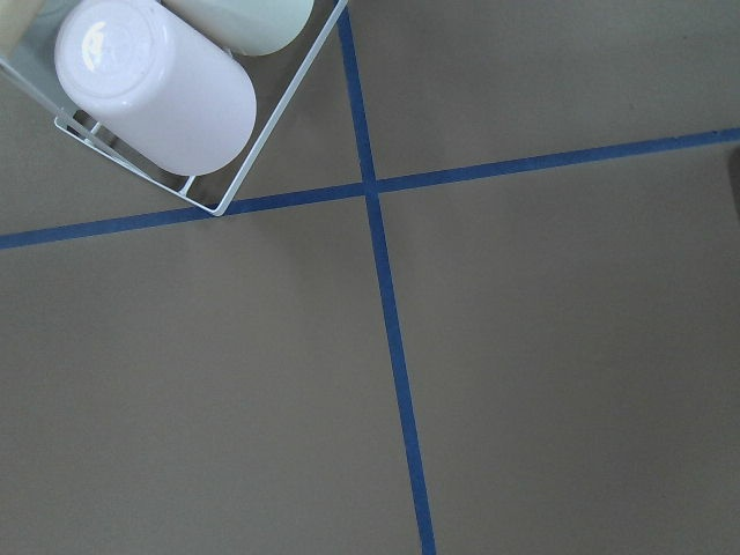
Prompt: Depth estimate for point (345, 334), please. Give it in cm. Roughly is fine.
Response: 38 centimeters

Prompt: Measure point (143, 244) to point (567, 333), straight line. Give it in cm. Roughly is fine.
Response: 31 centimeters

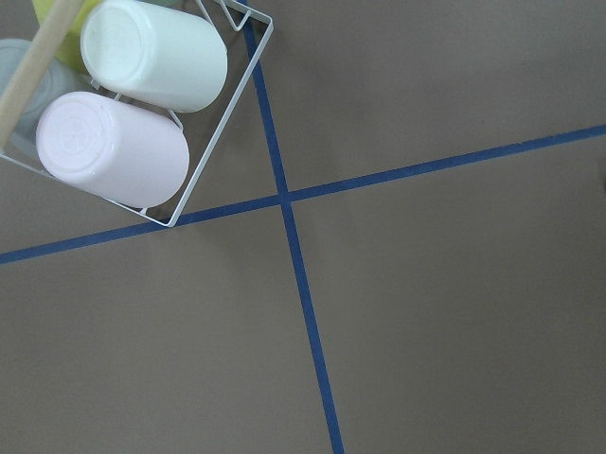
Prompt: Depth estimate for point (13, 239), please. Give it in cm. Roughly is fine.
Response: 42 centimeters

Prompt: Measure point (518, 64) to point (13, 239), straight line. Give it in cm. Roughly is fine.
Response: 52 centimeters

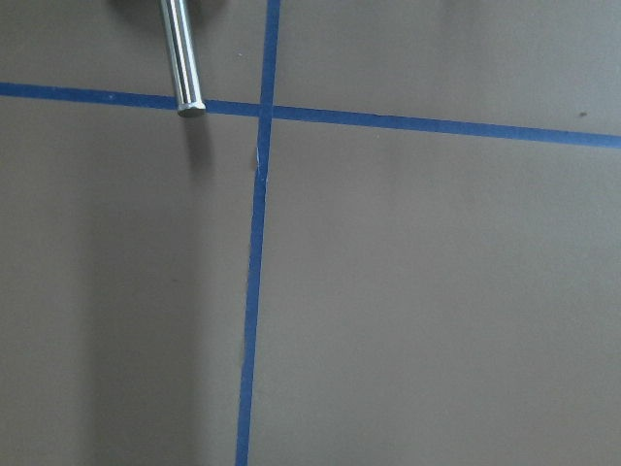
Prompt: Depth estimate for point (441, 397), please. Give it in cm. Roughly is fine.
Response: 38 centimeters

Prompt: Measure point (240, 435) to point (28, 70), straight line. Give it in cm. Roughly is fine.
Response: 33 centimeters

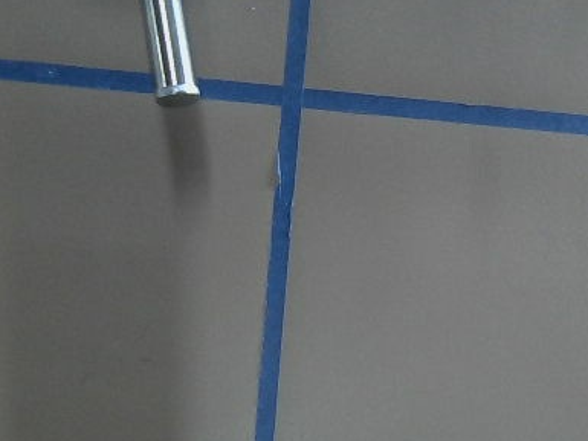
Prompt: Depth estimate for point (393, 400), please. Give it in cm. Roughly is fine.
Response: 36 centimeters

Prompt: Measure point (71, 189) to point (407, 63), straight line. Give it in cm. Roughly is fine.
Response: 18 centimeters

